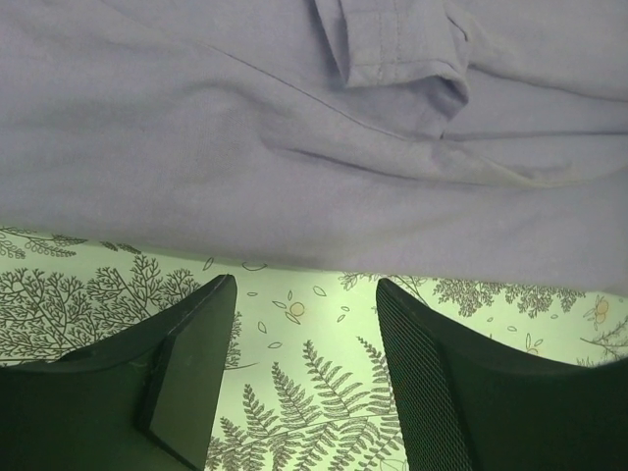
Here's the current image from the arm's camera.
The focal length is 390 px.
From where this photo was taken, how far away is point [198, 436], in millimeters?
Approx. 104 millimeters.
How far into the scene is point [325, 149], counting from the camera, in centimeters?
Approx. 17.0 centimeters.
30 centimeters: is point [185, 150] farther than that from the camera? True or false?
False.
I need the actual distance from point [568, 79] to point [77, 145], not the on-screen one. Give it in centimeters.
Approx. 23.8 centimeters.
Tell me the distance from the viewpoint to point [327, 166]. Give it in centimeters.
Approx. 18.1 centimeters.
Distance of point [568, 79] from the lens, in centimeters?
Approx. 19.9 centimeters.
